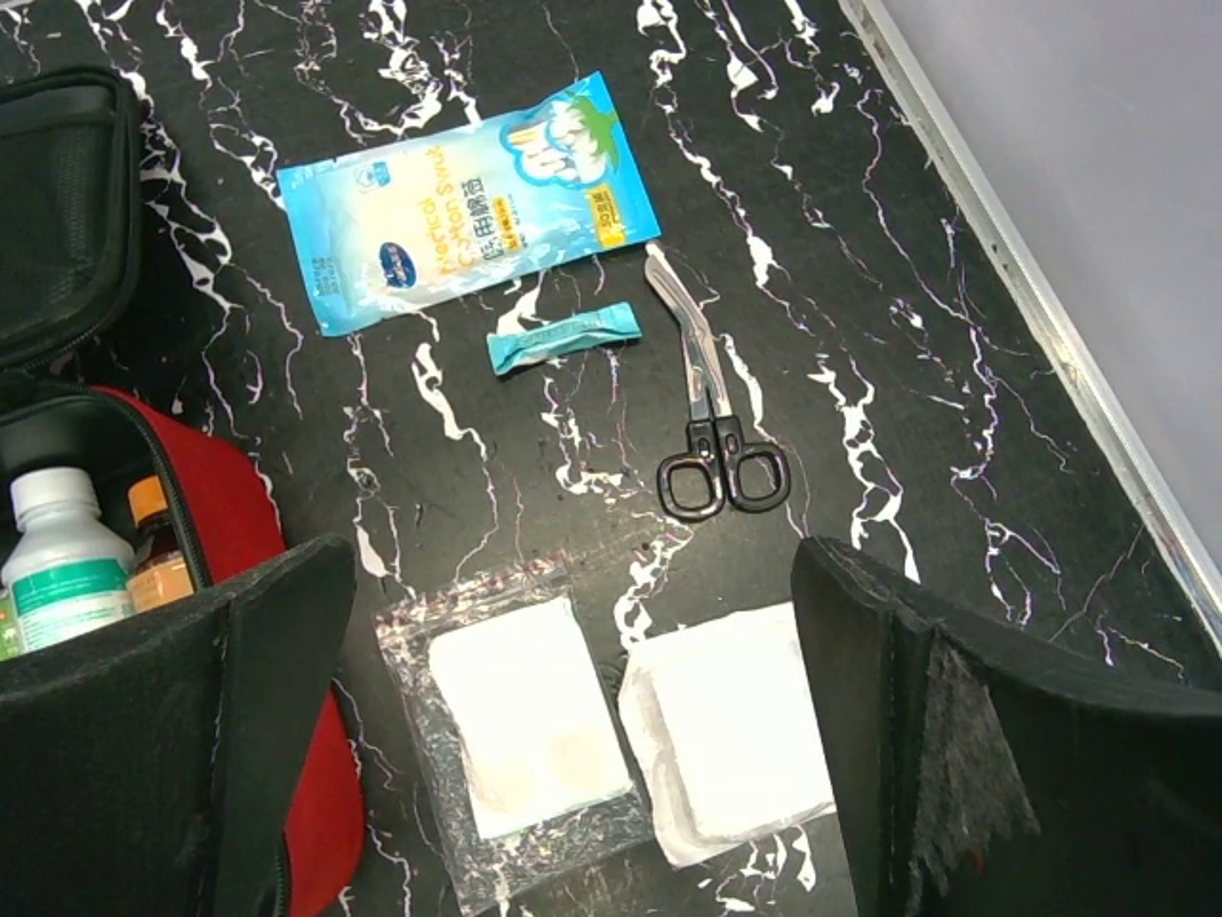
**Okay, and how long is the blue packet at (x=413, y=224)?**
17.6 cm.

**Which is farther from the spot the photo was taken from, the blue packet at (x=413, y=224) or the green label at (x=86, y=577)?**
The blue packet.

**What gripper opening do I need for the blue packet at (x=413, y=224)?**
8.1 cm.

